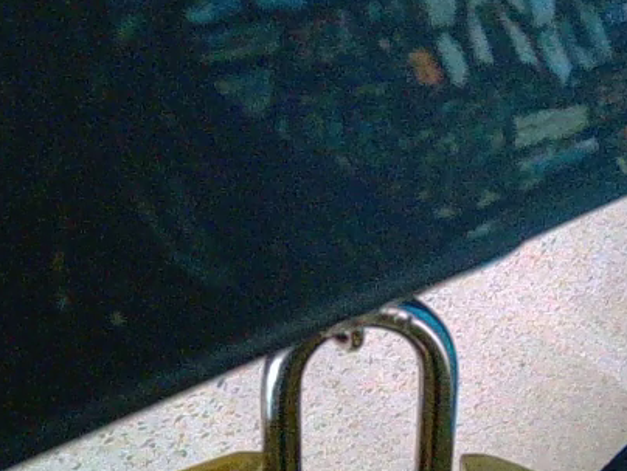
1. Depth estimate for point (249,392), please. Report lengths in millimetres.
The depth is 260 mm.
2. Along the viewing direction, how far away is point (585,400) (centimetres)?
Depth: 52.9 cm.
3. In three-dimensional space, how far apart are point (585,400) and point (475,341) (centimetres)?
Around 25.1 cm.
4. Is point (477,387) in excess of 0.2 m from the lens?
Yes.
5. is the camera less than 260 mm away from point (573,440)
No.
